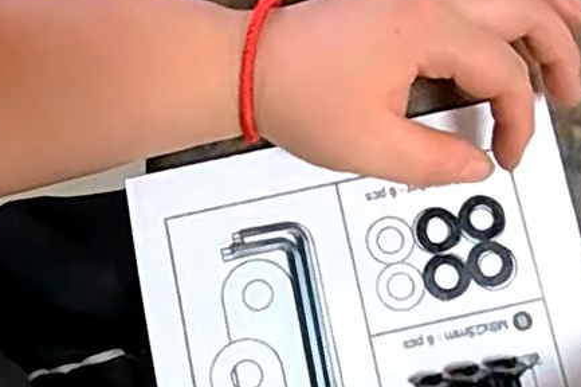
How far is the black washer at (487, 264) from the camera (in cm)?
33.3
